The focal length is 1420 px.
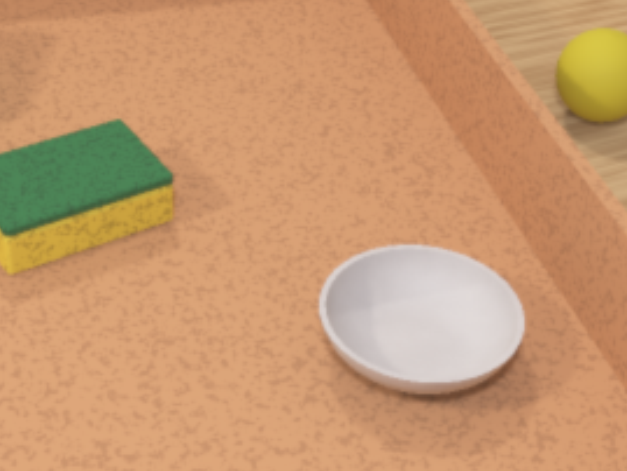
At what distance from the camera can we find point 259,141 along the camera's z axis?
0.822 meters

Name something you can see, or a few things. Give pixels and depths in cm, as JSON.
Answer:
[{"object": "sponge", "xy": [66, 194], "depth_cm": 72.0}, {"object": "ball", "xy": [602, 75], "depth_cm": 82.7}, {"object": "bowl", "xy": [420, 318], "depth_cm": 70.4}]

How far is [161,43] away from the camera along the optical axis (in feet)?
2.952

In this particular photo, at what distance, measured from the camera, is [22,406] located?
2.119 ft

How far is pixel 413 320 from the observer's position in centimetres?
70.2

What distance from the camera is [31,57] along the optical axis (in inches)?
34.53
